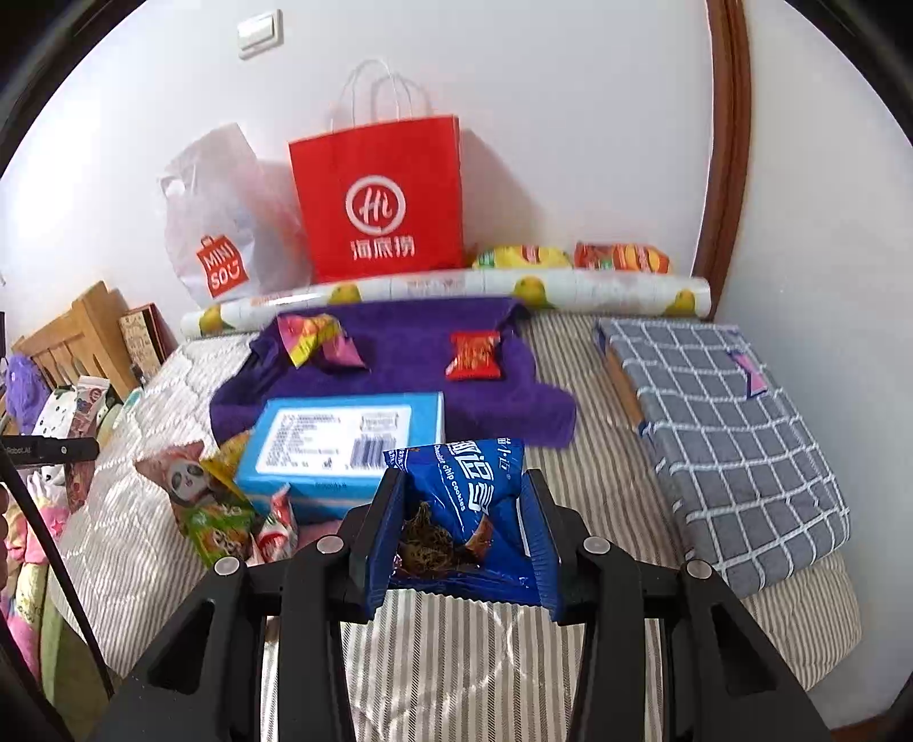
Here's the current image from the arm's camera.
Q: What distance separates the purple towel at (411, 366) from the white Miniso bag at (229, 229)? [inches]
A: Best guess: 13.9 in.
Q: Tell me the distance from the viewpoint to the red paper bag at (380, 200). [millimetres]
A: It's about 413 mm away.
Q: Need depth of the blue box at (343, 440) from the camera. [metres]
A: Its depth is about 0.239 m.
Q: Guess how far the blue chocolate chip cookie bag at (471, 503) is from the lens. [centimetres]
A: It's about 10.8 cm away.
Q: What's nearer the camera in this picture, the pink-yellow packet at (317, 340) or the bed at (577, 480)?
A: The bed, I think.
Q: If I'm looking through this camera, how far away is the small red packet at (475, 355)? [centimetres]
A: The small red packet at (475, 355) sits about 37.2 cm away.
